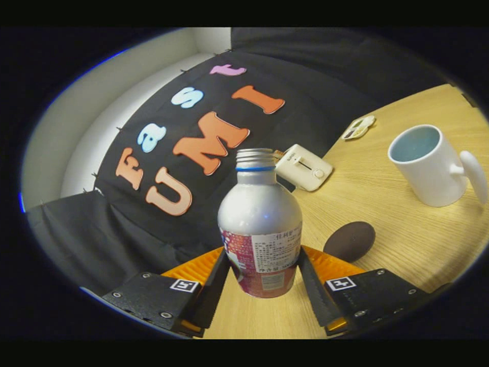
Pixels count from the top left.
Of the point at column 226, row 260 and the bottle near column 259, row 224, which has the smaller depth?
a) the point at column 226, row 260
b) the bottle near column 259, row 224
b)
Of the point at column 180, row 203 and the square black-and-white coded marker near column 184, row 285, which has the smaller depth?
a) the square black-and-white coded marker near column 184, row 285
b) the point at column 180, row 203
a)
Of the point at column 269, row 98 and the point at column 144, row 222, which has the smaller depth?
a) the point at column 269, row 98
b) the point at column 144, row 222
a)
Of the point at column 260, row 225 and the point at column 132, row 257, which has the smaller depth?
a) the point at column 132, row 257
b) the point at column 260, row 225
b)
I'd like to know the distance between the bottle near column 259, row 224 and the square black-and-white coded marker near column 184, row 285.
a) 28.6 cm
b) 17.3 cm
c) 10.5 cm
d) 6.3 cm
d)
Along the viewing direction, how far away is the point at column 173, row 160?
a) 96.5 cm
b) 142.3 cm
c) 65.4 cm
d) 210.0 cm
a)
